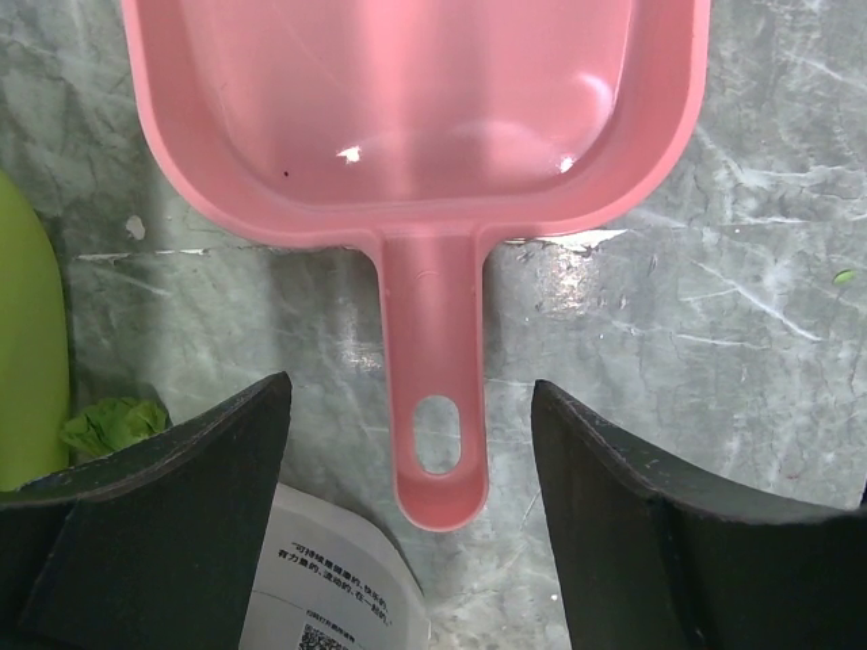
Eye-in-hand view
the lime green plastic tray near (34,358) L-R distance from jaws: Left 10.2 cm
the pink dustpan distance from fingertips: 7.6 cm
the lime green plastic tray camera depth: 14.2 cm
